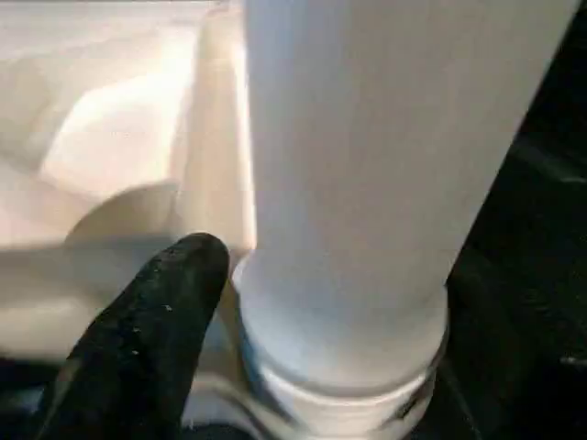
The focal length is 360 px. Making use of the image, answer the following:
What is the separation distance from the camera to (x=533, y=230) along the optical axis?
18.5 cm

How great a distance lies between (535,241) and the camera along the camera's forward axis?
0.18 metres

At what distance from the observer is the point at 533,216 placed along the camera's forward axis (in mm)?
191

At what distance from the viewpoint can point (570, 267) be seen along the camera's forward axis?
0.17 metres

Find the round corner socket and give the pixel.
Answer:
(339,403)

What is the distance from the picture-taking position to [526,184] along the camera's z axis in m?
0.21

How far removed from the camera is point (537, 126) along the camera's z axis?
0.25 metres
